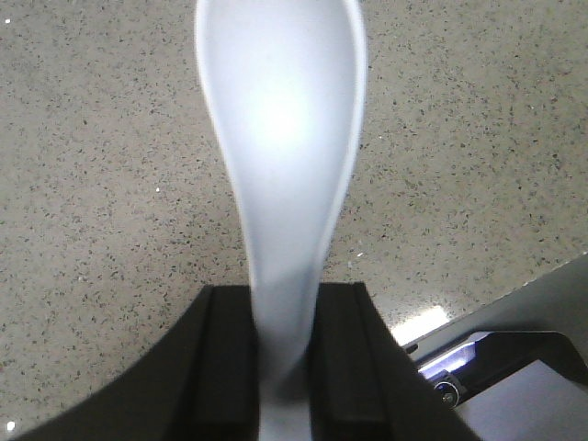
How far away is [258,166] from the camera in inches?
4.09

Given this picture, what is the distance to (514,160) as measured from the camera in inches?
12.30

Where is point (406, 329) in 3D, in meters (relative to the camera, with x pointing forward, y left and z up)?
(0.287, -0.078, -0.081)

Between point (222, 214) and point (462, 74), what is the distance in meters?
0.201

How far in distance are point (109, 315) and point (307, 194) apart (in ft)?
0.793

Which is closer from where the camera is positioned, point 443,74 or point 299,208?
point 299,208

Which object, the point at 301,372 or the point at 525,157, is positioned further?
the point at 525,157

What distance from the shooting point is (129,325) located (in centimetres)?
29.7

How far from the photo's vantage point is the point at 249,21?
10.3 centimetres

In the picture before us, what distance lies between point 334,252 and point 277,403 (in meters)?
0.203

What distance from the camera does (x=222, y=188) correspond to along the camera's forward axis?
31.8cm

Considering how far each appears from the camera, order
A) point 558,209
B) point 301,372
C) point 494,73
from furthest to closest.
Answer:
1. point 494,73
2. point 558,209
3. point 301,372

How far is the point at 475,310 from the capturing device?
11.34 inches

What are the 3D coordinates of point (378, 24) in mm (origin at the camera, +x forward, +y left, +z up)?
(348, -73, 135)

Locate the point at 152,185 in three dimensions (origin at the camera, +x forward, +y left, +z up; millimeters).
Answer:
(321, 92, 11)

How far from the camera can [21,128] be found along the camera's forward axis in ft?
1.114

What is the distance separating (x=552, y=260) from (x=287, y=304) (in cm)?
25.7

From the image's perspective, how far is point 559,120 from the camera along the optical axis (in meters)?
0.318

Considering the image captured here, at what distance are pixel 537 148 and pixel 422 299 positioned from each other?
0.133 metres

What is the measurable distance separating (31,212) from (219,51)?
274mm

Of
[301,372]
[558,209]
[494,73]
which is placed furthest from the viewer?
[494,73]

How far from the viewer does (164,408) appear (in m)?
0.064
